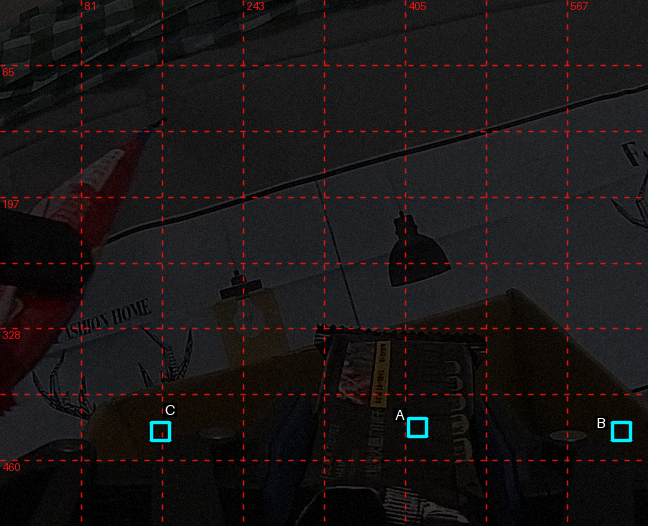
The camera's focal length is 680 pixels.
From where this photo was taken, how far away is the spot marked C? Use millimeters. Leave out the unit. 436
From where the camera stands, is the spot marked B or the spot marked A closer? spot marked A
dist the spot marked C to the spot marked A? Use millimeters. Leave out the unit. 347
